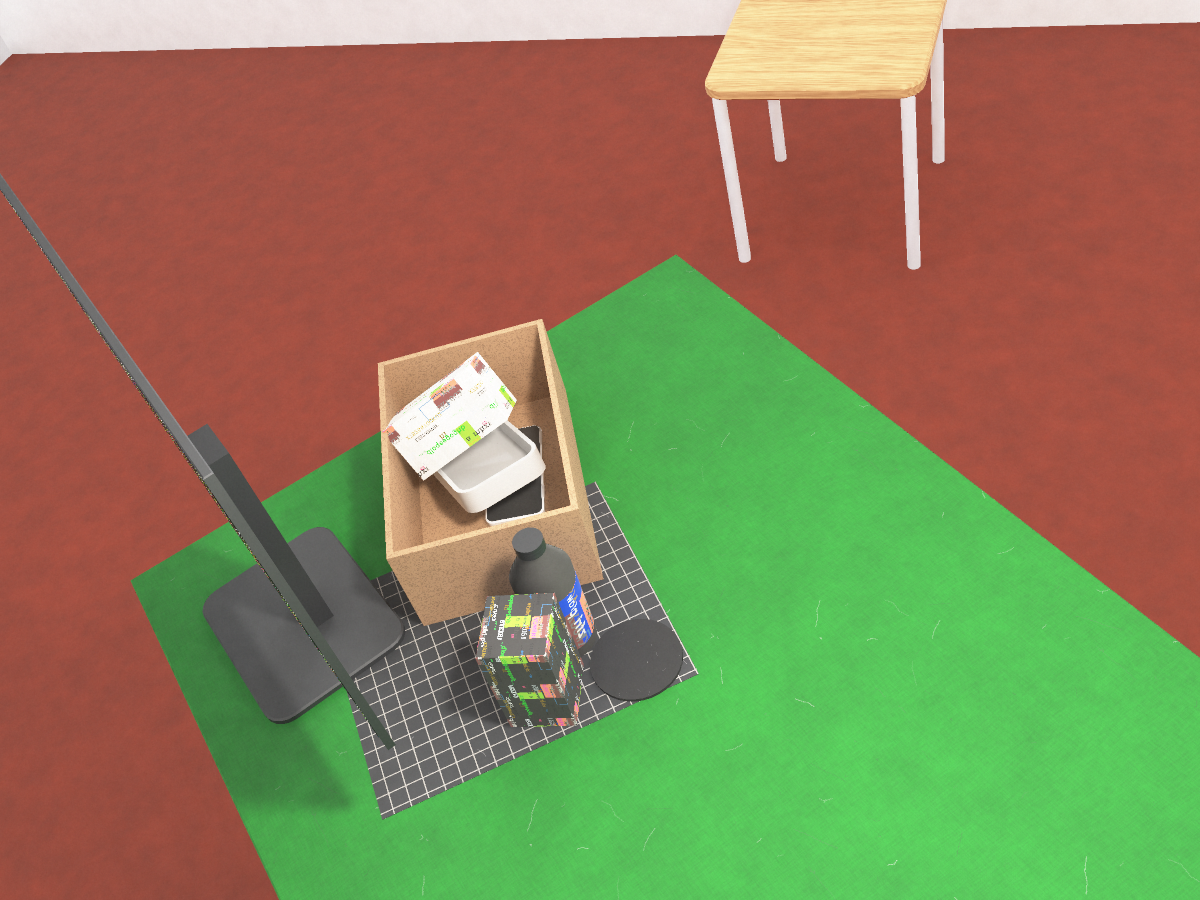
**How far away from the viewer does the monitor at <249, 596> sit?
Options: 0.35 meters | 2.83 meters | 0.70 meters | 1.41 meters**
1.41 meters

**If I'm looking through this camera, how far away is the point at <432, 430>?
Options: 1.37 meters | 0.65 meters**
1.37 meters

**Which is at a greater distance from the camera, the point at <338, 77> or the coaster at <636, 660>?
Options: the coaster at <636, 660> | the point at <338, 77>**
the point at <338, 77>

